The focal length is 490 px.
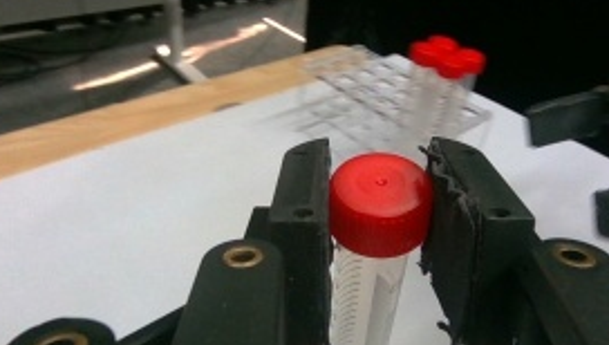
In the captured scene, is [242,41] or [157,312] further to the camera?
[242,41]

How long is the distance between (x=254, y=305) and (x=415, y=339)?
0.875ft

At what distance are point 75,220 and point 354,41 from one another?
131.1 cm

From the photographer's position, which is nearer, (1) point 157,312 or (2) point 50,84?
(1) point 157,312

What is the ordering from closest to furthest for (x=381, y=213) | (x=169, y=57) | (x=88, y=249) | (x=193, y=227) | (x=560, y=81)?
(x=381, y=213) < (x=88, y=249) < (x=193, y=227) < (x=560, y=81) < (x=169, y=57)

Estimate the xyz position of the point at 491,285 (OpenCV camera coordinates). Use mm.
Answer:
(29, 18, 74)

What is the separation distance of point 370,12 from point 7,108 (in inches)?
46.43

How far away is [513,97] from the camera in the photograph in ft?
3.69

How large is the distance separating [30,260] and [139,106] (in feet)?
0.79

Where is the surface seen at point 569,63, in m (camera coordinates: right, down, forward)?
(0.557, -0.228, 0.982)

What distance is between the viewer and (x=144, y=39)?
2076 millimetres

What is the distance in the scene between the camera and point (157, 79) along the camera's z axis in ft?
5.97

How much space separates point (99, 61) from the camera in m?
1.89

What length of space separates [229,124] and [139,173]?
106 millimetres

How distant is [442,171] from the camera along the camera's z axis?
90mm

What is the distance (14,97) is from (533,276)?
186.9 cm

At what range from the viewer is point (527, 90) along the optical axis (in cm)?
108.8

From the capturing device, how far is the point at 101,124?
0.50 meters

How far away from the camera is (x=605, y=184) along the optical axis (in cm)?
44.8

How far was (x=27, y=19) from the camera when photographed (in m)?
1.57

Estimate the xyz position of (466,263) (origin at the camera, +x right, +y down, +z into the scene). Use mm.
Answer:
(25, 14, 75)

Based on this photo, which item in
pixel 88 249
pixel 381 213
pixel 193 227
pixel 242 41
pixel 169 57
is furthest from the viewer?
pixel 242 41
